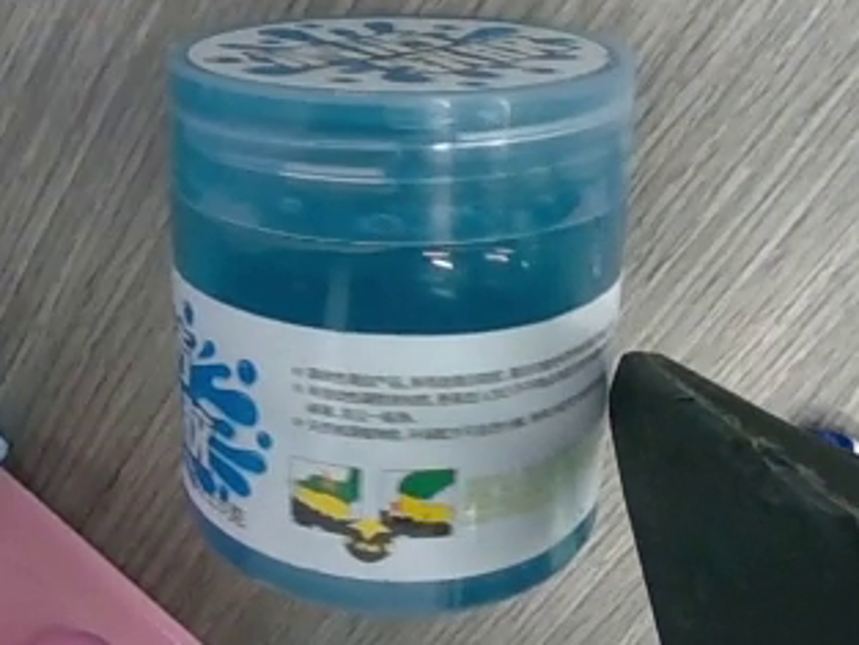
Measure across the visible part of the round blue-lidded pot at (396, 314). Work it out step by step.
Real size ≈ 5.9 cm
Edges: (179, 315), (618, 315)
Size in the image = 618 - 179 = 439 px
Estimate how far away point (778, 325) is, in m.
0.185
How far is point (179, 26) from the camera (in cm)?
18.7
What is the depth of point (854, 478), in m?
0.097
